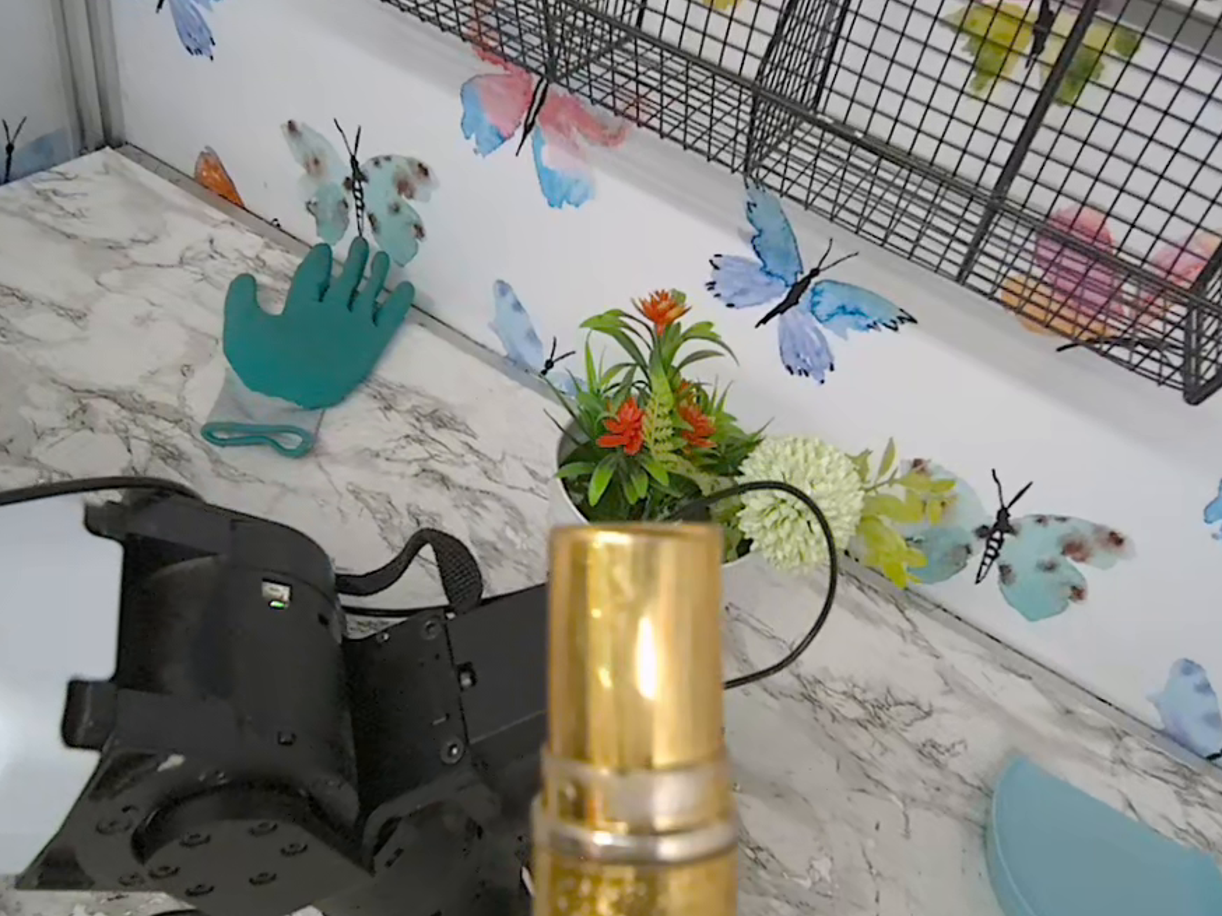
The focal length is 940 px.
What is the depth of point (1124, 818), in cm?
56.2
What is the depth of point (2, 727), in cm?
16.1
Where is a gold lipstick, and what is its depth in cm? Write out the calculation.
Position in the image: (636, 786)
Edges: (534, 899), (736, 899)
Size in pixels = 736 - 534 = 202 px
True size ≈ 1.7 cm
Depth = focal length × true size / size in pixels = 940 × 1.7 / 202 = 7.9 cm
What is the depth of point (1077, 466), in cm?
59.5
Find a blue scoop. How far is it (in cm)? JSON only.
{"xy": [1122, 909], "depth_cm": 51.8}
